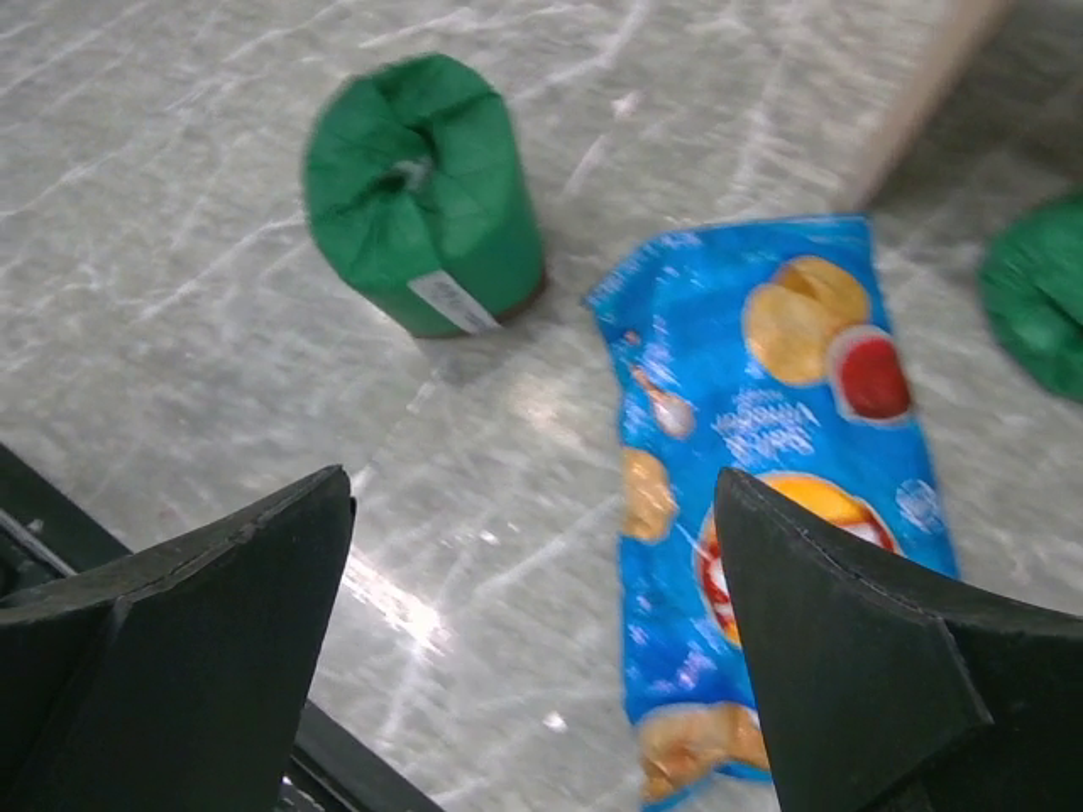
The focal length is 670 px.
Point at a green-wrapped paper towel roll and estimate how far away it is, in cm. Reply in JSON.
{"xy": [423, 195], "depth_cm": 31.2}
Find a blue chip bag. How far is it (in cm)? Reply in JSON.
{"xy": [782, 433], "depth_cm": 34.9}
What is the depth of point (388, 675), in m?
0.377
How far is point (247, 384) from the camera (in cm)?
42.6
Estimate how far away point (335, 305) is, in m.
0.432
